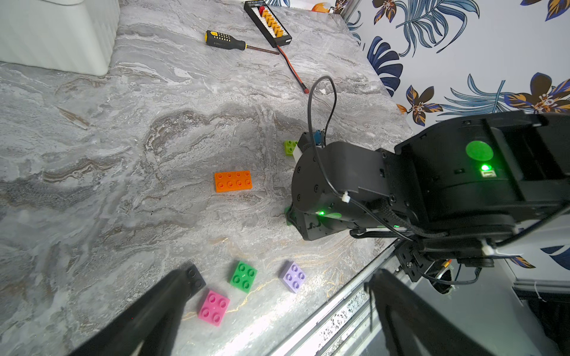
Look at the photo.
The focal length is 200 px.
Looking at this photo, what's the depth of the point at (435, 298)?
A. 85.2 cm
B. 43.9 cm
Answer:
B. 43.9 cm
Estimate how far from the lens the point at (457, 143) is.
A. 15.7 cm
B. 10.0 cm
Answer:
A. 15.7 cm
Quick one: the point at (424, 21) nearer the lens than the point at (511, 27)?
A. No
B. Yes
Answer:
A. No
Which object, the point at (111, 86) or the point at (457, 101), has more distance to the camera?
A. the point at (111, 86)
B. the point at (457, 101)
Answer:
B. the point at (457, 101)
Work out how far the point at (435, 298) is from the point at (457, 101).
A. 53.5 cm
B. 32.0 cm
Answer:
A. 53.5 cm
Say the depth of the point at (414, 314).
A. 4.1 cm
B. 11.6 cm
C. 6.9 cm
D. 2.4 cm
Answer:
C. 6.9 cm
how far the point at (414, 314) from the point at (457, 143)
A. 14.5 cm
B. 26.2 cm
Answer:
A. 14.5 cm
